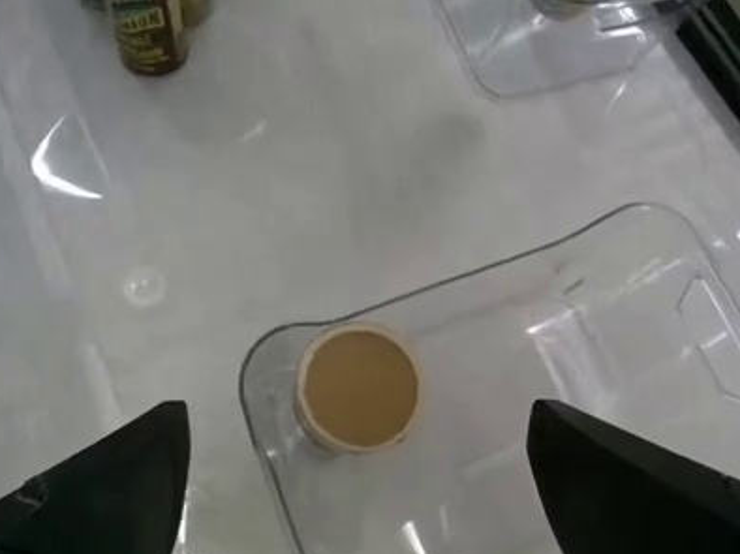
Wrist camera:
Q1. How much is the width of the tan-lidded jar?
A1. 57 mm

